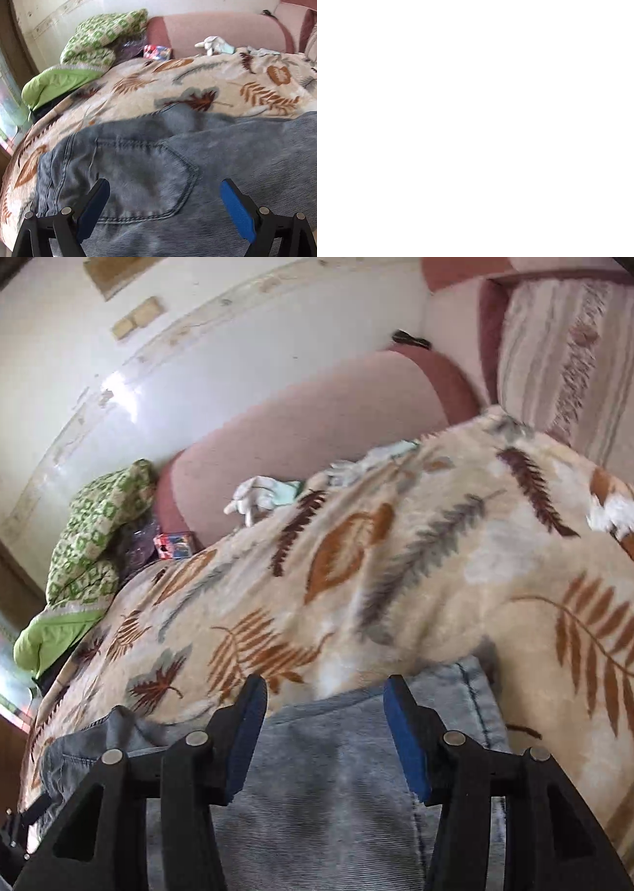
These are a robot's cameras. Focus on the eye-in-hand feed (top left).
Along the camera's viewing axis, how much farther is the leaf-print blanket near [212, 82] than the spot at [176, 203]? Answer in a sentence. The additional distance from the camera to the leaf-print blanket near [212, 82], beyond the spot at [176, 203], is 206 millimeters.
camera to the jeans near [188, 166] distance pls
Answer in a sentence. Relative to the camera, the jeans near [188, 166] sit at a depth of 157 millimeters.
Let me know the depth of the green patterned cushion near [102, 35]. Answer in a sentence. Looking through the camera, the green patterned cushion near [102, 35] is about 500 millimeters away.
